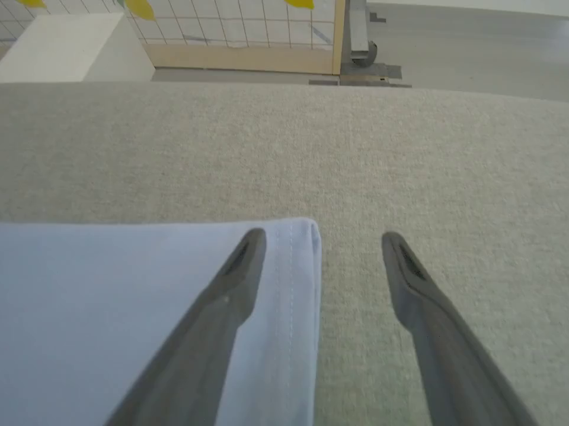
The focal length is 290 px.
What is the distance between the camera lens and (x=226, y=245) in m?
0.15

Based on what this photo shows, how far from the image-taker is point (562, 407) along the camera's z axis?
4.32 inches

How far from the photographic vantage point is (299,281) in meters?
0.14

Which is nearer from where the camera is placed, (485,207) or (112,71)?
(485,207)

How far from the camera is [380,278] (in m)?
0.14

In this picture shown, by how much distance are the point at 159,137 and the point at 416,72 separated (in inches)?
28.49

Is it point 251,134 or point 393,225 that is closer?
point 393,225

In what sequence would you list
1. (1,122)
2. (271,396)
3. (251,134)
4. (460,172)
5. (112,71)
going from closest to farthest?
(271,396), (460,172), (251,134), (1,122), (112,71)

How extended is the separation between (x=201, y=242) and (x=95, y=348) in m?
0.07

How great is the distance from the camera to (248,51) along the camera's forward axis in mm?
699

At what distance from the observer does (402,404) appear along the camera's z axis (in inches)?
4.55

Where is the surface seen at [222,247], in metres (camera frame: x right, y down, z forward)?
(-0.031, 0.017, 0.152)

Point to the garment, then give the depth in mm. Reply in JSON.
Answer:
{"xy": [111, 296], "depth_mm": 148}

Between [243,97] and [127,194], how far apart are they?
104 millimetres

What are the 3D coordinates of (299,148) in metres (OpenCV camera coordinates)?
(0.010, -0.040, 0.184)

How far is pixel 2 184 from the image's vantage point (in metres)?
0.18

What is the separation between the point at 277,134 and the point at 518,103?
0.18 metres

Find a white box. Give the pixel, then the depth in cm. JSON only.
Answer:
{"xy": [70, 47], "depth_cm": 61.8}

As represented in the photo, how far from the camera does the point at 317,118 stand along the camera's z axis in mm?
199
